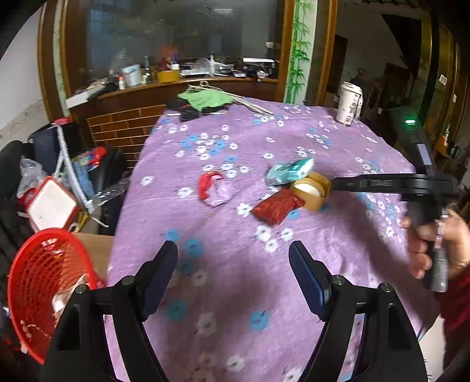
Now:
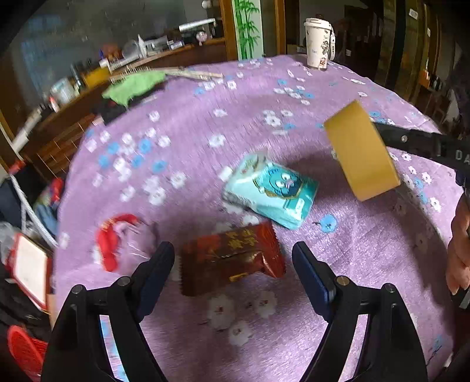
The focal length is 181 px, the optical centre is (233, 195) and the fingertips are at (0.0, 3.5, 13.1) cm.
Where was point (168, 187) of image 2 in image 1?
[238, 171]
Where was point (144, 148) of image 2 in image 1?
[219, 145]
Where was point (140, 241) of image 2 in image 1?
[228, 188]
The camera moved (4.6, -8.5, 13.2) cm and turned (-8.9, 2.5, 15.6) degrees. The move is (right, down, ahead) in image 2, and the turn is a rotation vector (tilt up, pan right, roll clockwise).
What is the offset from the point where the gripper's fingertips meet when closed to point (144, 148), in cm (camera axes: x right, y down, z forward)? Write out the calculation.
Same point in image 1: (219, 145)
Lens distortion: too large to triangulate
Depth ≈ 23.6 cm
Right of the camera ≈ -13.1 cm
Down from the camera ≈ -6.9 cm
From the fingertips = (right, down, depth) − fingertips = (-13.1, -6.9, 23.6) − (0.0, 3.5, 13.1) = (-13.1, -10.4, 10.5) cm
Is that point where the fingertips would close? no
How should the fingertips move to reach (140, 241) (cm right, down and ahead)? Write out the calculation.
Same point in image 1: (228, 188)
Lens distortion: large, but it mostly cancels out here
Corrected for the turn = (228, 188) rotated by (8.9, -2.5, -15.6) degrees = (214, 162)
Disparity in y = 162 − 241 = -79 px
Pixels from centre = 162 − 195 = -33 px
Depth = (focal length × move down − pixels from centre × move ahead) ÷ disparity = (181 × (-8.5) − (-33) × 13.2) ÷ (-79) = (-1538.5 − (-435.6)) ÷ (-79) = -1102.9 ÷ (-79) = 14.0 cm
Right of the camera ≈ -8.2 cm
Down from the camera ≈ 4.0 cm
From the fingertips = (right, down, depth) − fingertips = (-8.2, 4.0, 14.0) − (0.0, 3.5, 13.1) = (-8.2, 0.5, 0.9) cm
Is that point where the fingertips would close? no
